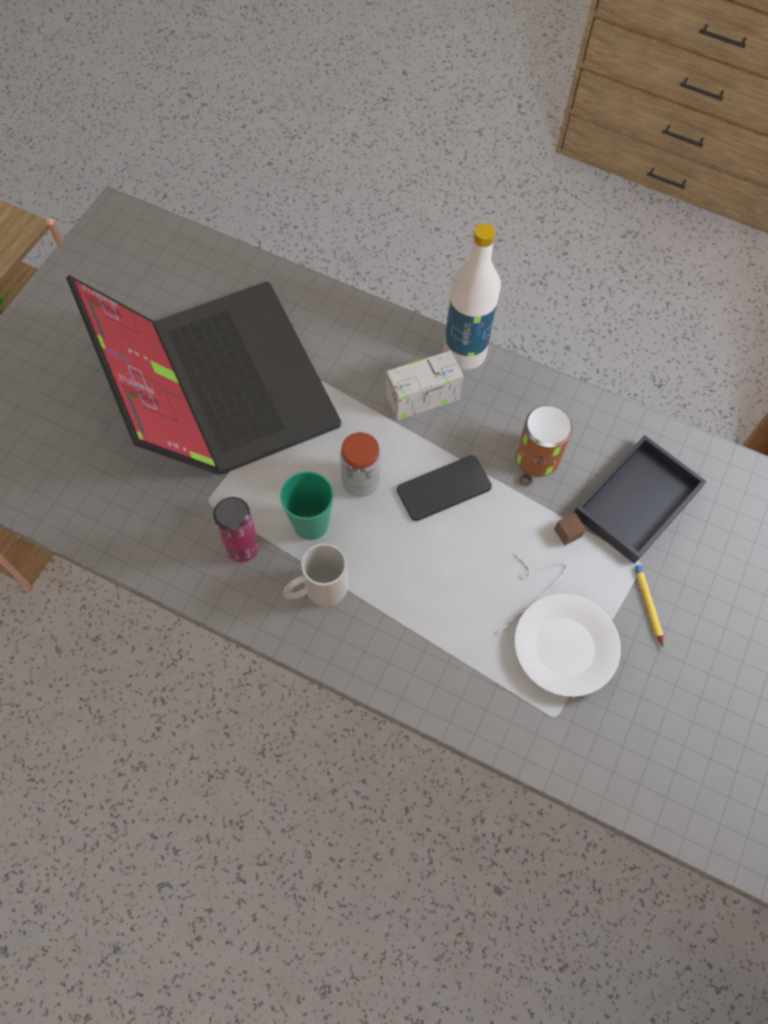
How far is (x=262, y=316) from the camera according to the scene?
1604 mm

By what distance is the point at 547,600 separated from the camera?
54.51 inches

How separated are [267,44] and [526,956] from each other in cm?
296.8

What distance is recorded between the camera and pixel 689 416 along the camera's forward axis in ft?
8.532

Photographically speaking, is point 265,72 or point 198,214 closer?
point 198,214

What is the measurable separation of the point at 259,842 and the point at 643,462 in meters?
1.257

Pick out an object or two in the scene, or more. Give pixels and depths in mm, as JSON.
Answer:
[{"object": "tray", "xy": [639, 498], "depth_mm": 1477}]

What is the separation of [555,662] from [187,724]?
1162 mm

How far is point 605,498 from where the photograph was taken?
1476mm

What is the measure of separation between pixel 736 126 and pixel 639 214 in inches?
15.09

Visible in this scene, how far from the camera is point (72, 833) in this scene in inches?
82.93

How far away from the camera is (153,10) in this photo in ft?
10.728

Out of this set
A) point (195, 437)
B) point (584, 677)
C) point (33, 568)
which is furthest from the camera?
point (33, 568)

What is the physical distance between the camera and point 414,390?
1.474 meters

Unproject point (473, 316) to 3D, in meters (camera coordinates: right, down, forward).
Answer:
(0.141, -0.309, 1.444)

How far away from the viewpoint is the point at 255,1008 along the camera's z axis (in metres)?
1.964

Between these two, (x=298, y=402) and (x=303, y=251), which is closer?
(x=298, y=402)

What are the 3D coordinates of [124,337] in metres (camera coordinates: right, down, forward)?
(-0.414, -0.278, 1.458)
